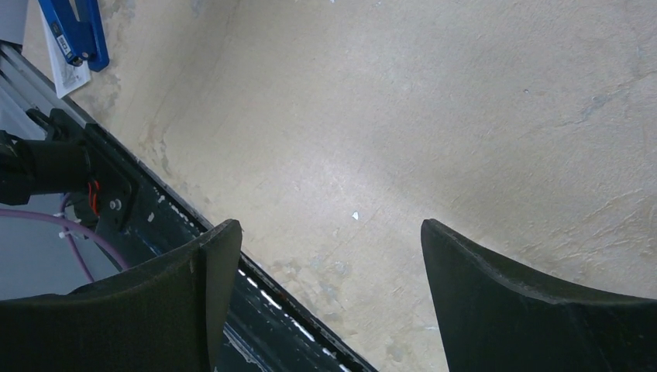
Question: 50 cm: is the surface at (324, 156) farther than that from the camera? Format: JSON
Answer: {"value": false}

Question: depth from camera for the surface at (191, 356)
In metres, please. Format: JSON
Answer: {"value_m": 0.097}

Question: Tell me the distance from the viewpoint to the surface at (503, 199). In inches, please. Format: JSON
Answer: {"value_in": 8.2}

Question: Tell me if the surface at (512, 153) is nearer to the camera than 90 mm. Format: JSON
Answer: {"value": false}

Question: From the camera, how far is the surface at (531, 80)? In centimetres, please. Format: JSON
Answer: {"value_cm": 19.5}

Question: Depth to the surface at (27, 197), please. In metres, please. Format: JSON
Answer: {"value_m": 0.352}

